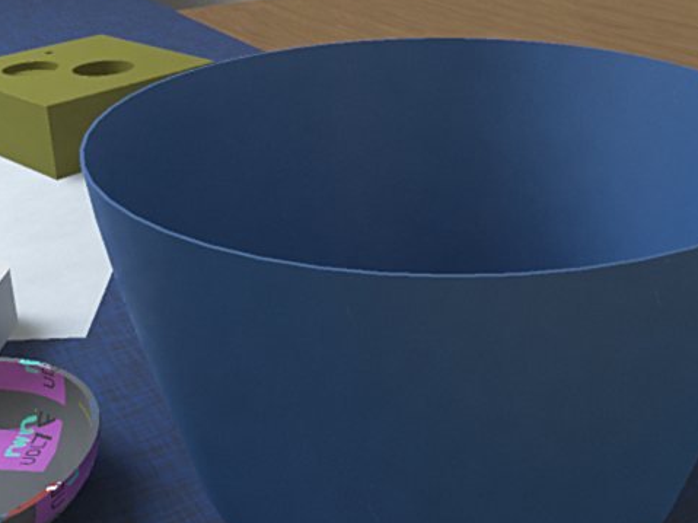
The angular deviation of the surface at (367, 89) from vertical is 10 degrees.
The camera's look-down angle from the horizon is 26 degrees.
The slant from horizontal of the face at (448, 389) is 80 degrees.
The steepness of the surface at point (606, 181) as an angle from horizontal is 77 degrees.
